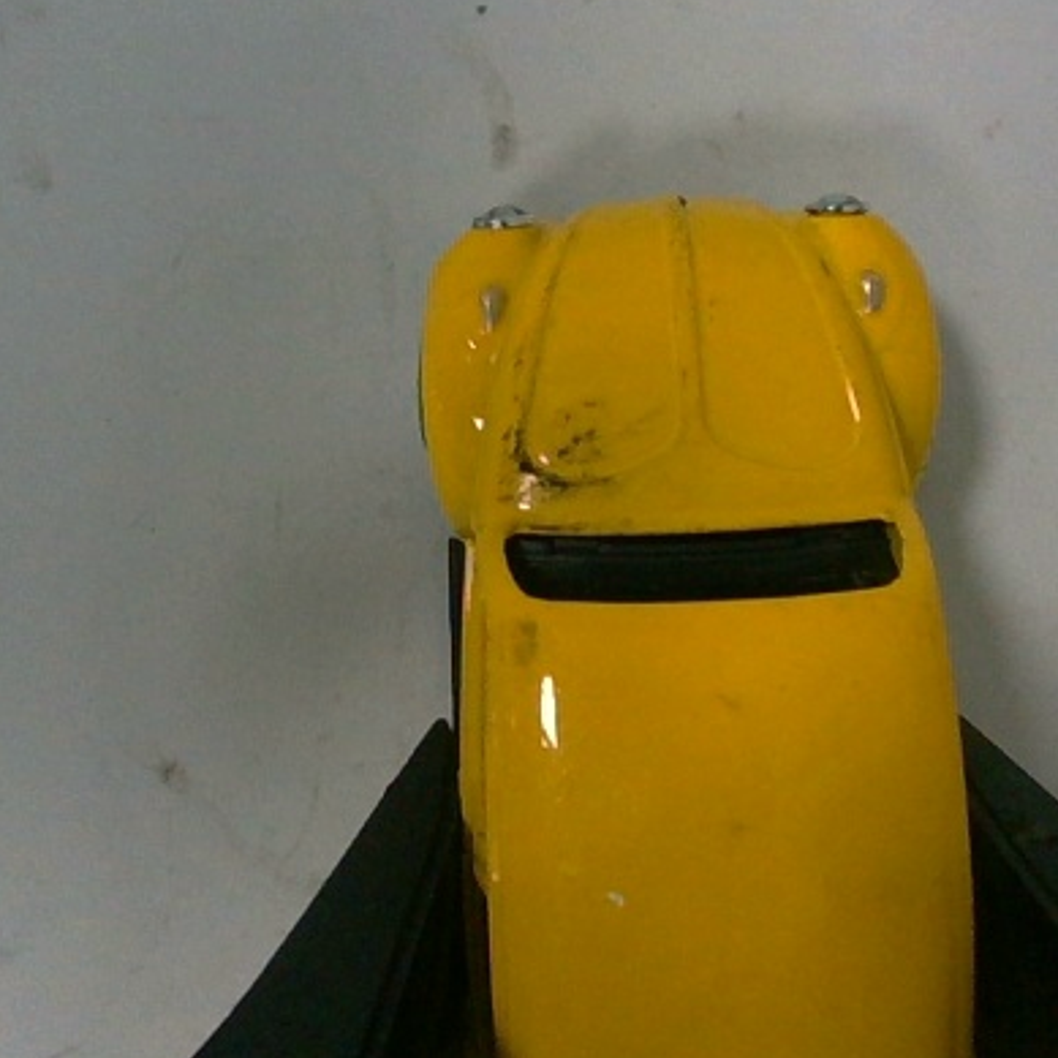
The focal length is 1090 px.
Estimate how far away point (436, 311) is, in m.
0.097
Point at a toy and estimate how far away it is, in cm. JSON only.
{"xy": [681, 401], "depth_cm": 8.9}
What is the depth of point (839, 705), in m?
0.079
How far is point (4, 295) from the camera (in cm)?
12.3
